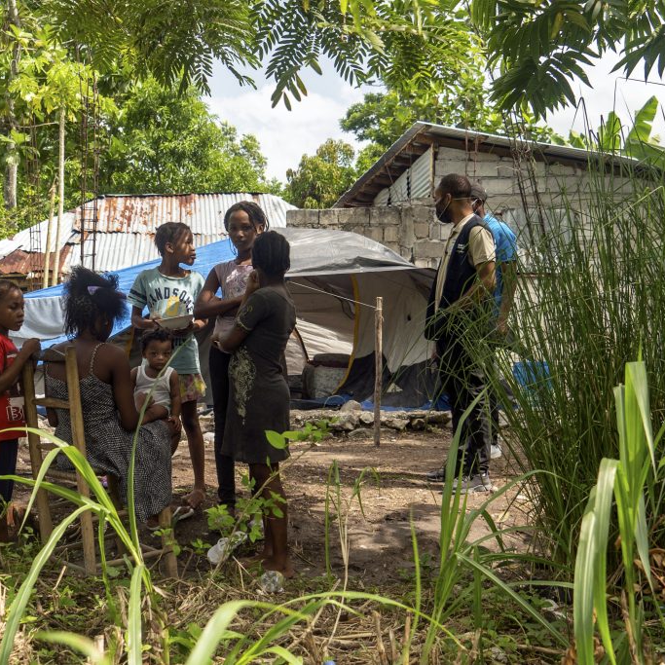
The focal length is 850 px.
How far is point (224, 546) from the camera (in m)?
3.395
